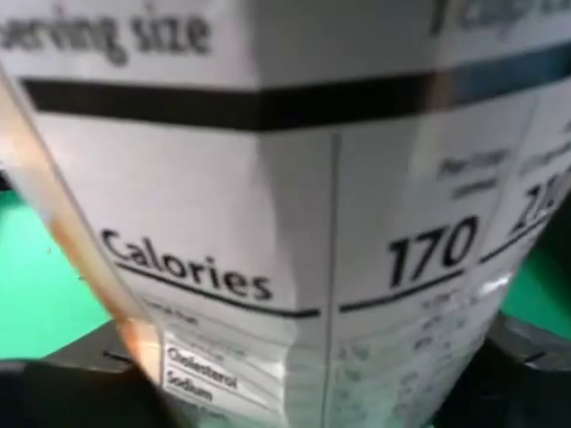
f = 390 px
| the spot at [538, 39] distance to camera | 3.7 cm |
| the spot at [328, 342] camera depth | 5.2 cm |
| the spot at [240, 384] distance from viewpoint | 6.0 cm |
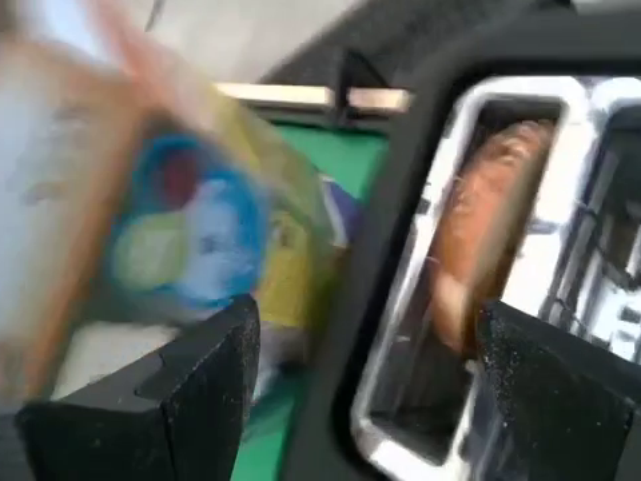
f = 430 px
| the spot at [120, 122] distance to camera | 10.5 cm |
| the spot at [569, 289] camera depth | 13.8 cm |
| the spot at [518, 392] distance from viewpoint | 8.4 cm |
